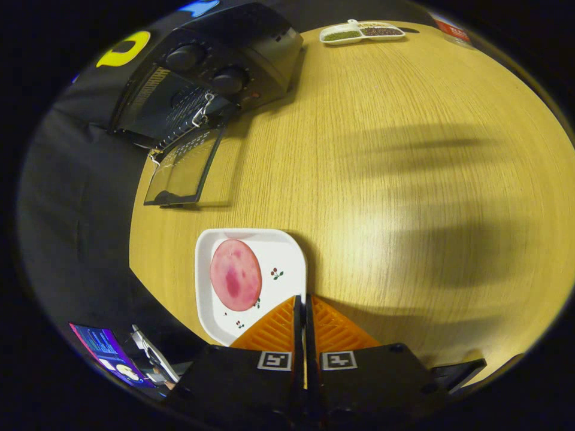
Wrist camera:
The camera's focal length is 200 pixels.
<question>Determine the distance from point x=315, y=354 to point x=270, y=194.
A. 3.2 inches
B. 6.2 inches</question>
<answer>B</answer>
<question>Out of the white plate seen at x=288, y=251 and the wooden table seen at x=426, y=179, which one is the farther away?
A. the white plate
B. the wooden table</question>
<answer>A</answer>
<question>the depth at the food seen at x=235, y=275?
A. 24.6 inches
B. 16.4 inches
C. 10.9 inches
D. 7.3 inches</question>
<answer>D</answer>
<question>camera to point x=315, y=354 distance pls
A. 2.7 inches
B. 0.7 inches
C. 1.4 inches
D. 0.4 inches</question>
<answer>A</answer>
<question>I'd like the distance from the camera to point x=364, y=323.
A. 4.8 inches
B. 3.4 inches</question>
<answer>A</answer>
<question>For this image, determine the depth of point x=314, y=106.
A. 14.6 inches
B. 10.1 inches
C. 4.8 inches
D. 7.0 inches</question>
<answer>D</answer>
